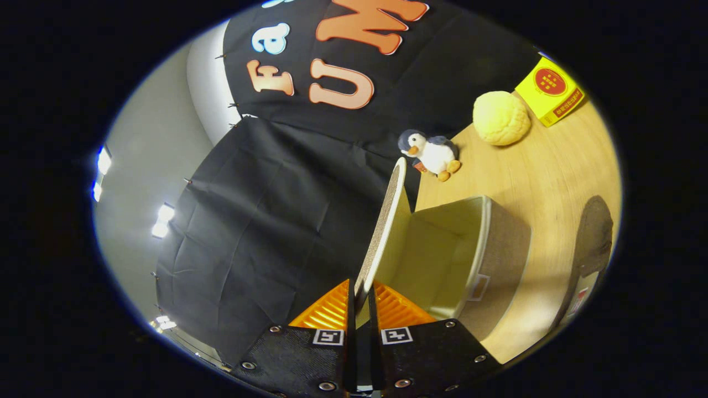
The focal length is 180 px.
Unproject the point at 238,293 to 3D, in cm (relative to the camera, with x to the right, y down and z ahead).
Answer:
(-60.4, 49.7, 65.2)

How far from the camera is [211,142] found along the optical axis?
1.488 metres

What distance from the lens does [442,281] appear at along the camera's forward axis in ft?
1.094

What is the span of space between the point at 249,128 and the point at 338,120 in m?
0.684

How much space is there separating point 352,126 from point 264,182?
0.616 meters

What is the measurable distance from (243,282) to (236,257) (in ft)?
0.497

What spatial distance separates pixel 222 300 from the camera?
0.599m

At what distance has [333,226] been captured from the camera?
93.8cm

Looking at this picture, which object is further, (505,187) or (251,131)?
(251,131)

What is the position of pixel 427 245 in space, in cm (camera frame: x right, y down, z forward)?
(13.6, 9.0, 34.1)

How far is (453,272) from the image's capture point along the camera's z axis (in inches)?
12.95

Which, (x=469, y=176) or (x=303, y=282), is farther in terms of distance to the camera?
(x=303, y=282)

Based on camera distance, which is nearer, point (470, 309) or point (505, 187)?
point (470, 309)

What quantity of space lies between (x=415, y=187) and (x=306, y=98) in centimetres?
86.0

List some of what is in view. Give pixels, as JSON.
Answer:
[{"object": "storage box", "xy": [470, 249]}, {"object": "table", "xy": [531, 171]}]

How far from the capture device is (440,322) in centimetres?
6.3

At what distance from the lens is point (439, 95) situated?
515mm

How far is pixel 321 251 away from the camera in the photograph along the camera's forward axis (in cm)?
87.4
